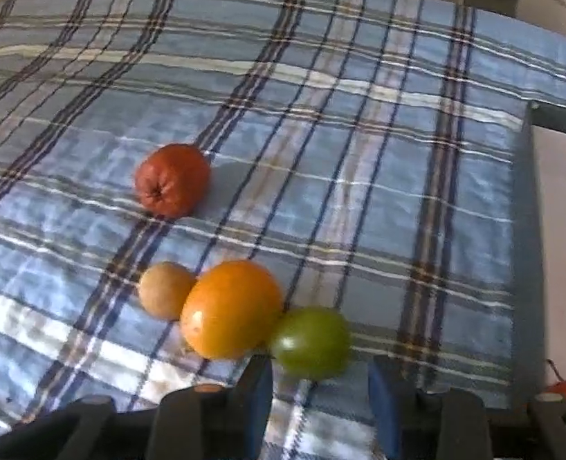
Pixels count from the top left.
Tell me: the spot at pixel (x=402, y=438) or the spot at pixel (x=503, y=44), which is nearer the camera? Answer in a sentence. The closer one is the spot at pixel (x=402, y=438).
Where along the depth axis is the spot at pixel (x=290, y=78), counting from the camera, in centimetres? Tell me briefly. Roughly 32.4 cm from the viewpoint.
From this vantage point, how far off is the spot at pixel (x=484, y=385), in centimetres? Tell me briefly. Estimated at 17.0 cm.
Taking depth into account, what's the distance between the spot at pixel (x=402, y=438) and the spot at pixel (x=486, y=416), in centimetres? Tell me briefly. roughly 1.7 cm
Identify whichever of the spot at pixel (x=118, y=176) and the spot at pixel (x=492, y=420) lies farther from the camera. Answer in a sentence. The spot at pixel (x=118, y=176) is deeper.
